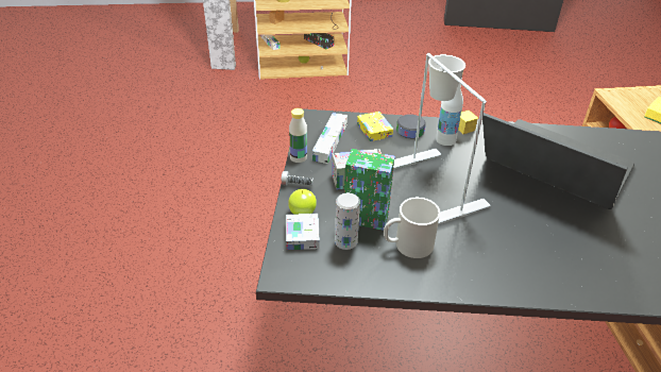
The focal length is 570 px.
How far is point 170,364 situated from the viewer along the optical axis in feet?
6.662

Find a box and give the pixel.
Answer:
(374, 127)

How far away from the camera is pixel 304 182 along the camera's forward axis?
1467 mm

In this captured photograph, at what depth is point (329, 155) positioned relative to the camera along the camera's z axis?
1.565 metres

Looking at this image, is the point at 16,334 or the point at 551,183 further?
the point at 16,334

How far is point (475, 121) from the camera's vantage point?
5.478 ft

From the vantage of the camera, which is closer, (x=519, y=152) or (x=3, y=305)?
(x=519, y=152)

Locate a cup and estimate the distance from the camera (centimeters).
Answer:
(443,80), 133.8 centimeters

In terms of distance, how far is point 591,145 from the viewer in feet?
5.409

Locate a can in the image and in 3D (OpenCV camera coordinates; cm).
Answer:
(409,125), at (23.3, -17.6, 164.6)

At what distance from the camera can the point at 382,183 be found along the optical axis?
127.5 cm

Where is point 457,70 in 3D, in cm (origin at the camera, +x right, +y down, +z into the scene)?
(31.6, -28.7, 138.3)

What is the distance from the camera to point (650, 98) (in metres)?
2.048

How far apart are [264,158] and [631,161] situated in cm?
180.0

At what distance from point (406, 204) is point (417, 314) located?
3.328 ft

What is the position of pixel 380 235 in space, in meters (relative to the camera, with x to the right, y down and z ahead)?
(0.121, 0.117, 1.355)

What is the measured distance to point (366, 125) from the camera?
65.05 inches

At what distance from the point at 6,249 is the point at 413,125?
1809 millimetres

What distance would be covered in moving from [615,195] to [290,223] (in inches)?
31.17
